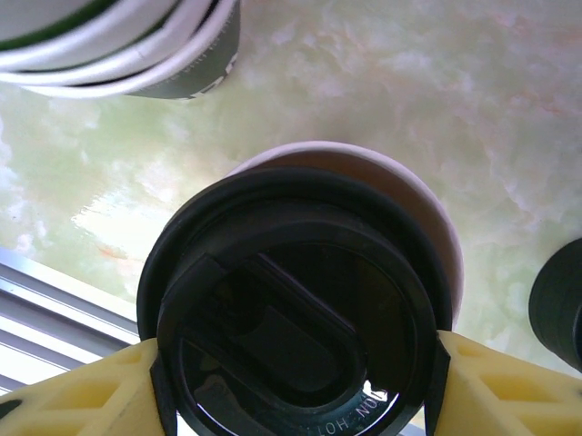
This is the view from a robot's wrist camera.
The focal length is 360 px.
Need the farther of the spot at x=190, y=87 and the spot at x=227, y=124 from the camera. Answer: spot at x=227, y=124
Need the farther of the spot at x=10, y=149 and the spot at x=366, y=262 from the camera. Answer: spot at x=10, y=149
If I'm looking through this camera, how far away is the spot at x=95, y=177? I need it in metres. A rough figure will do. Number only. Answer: 0.20
